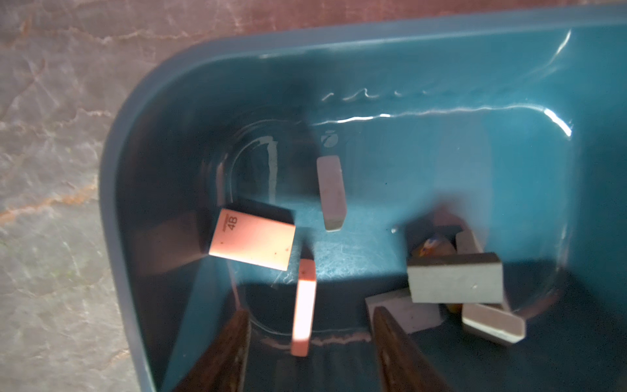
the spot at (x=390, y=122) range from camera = 13 cm.
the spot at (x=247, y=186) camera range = 13 cm.
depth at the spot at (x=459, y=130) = 13 cm.
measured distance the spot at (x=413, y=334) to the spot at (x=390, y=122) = 13 cm.
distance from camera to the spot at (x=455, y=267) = 11 cm.
